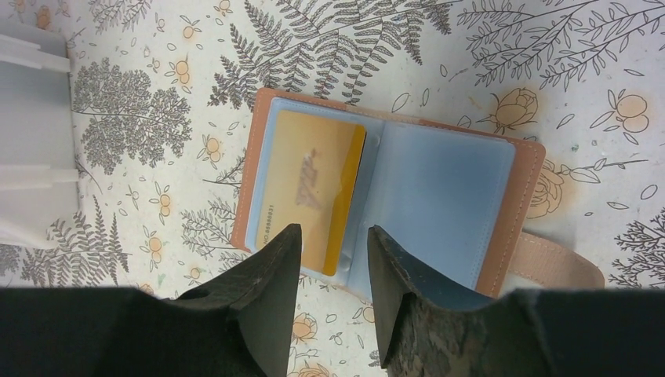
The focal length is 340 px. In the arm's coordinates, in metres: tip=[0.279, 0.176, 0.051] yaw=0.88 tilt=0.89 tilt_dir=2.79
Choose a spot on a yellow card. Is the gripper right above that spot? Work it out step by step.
Yellow card: pixel (317, 141)
Going straight down, the gripper lands at: (360, 222)
Error right in the picture ≈ -0.024 m
Error up in the picture ≈ 0.044 m
Picture right, in the arm's axes = (cos(yaw), sin(yaw)) = (cos(0.88), sin(0.88)) = (0.637, 0.771)
Picture up, in the arm's axes = (-sin(yaw), cos(yaw)) = (-0.771, 0.637)
Move = error right × picture right + error up × picture up = -0.024 × (0.637, 0.771) + 0.044 × (-0.771, 0.637) = (-0.049, 0.010) m
New position = tip + move = (0.279, 0.176) + (-0.049, 0.010) = (0.230, 0.186) m
Length of the move = √((-0.049)² + 0.010²) = 0.050 m
Lined up (within 0.02 m)? 0.050 ≥ 0.02, so no
